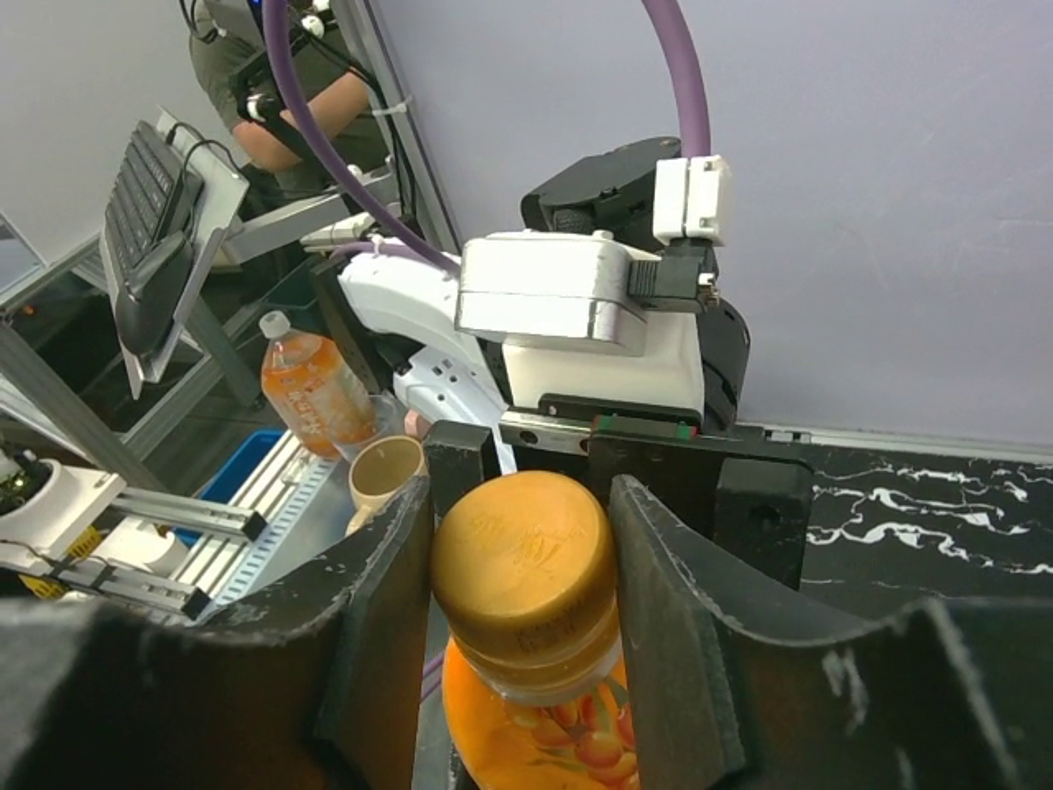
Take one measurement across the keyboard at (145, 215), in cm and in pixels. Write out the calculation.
Real size ≈ 12.8 cm
Edge pixels: (123, 274), (171, 148)
Size in pixels = √((171 − 123)² + (274 − 148)²) = 135 px
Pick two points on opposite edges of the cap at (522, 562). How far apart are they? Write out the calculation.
Real size ≈ 4.3 cm
Edge pixels: (515, 474), (533, 689)
Size in pixels = √((533 − 515)² + (689 − 474)²) = 216 px
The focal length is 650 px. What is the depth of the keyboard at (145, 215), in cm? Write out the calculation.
Distance from the camera = focal length × real size / size in pixels = 650 × 12.8 / 135 = 61.6 cm
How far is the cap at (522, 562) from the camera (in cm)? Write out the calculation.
Distance from the camera = focal length × real size / size in pixels = 650 × 4.3 / 216 = 12.9 cm
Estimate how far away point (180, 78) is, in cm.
206.3
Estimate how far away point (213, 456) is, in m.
2.28
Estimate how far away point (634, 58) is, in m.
0.54
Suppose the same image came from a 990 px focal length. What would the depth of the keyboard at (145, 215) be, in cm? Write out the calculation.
Distance from the camera = focal length × real size / size in pixels = 990 × 12.8 / 135 = 93.9 cm
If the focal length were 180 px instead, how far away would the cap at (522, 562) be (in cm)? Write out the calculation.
Distance from the camera = focal length × real size / size in pixels = 180 × 4.3 / 216 = 3.6 cm
